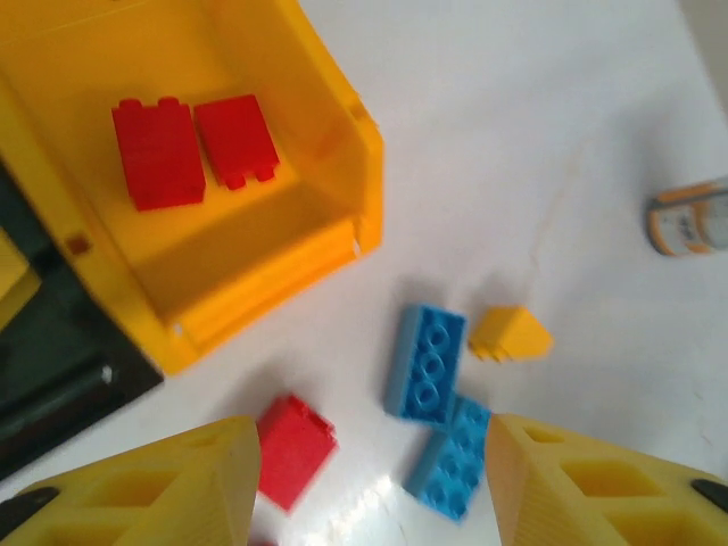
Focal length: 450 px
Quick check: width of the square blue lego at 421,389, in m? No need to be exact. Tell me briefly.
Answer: Close to 0.04 metres.
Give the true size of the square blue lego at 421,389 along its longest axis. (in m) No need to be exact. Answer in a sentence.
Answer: My estimate is 0.06 metres.
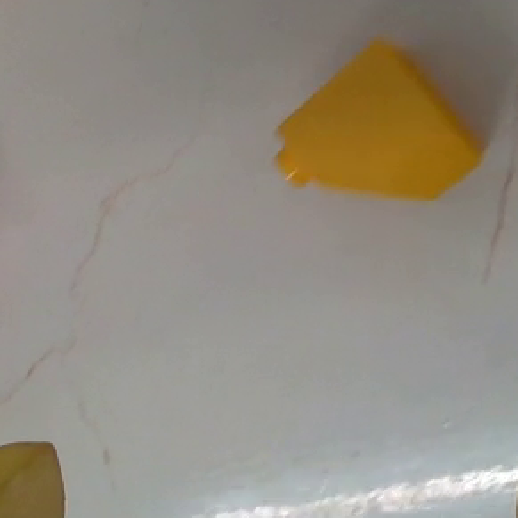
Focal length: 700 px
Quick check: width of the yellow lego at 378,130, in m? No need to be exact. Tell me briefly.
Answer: Close to 0.03 metres.
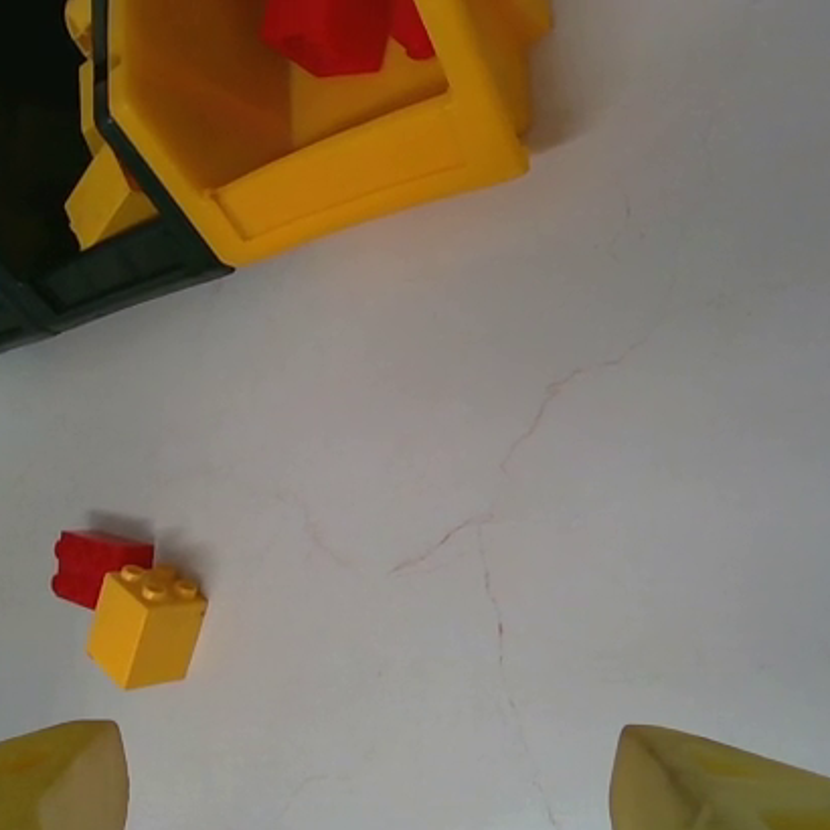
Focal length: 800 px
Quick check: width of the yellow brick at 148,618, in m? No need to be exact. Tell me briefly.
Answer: Close to 0.04 metres.
